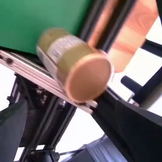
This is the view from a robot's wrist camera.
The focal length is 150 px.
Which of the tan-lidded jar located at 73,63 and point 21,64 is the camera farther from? Point 21,64
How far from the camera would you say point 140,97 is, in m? About 0.45 m
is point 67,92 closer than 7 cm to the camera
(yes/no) No
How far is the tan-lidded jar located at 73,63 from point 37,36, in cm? About 10 cm
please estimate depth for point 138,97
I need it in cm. About 46 cm
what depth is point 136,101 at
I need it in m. About 0.46 m
